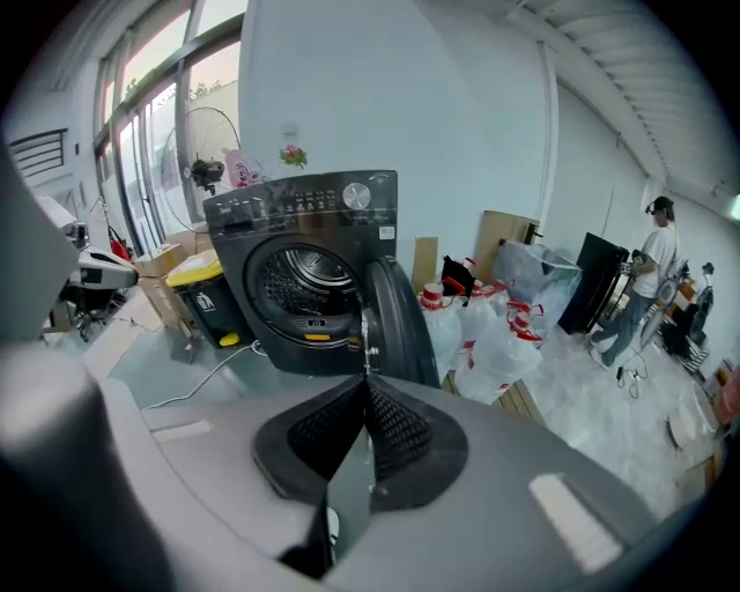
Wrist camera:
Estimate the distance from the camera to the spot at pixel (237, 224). approximately 417 mm
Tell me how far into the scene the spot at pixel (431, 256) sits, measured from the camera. approximately 1220 mm
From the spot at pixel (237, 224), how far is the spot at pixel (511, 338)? approximately 990 mm
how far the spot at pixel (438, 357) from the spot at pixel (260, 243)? approximately 650 mm
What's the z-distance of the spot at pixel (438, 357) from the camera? approximately 522 mm
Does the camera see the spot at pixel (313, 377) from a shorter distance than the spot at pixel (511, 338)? nope
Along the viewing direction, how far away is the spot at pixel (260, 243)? approximately 449 mm
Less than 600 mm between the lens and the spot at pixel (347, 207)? yep
